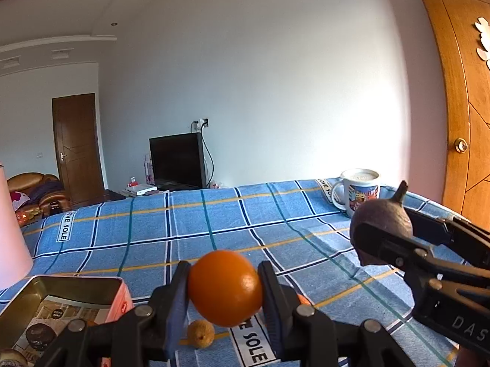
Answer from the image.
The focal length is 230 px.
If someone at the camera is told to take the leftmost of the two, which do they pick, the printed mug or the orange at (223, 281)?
The orange.
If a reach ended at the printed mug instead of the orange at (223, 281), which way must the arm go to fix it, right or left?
Left.
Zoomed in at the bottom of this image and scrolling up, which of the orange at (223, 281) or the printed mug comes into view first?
The orange.
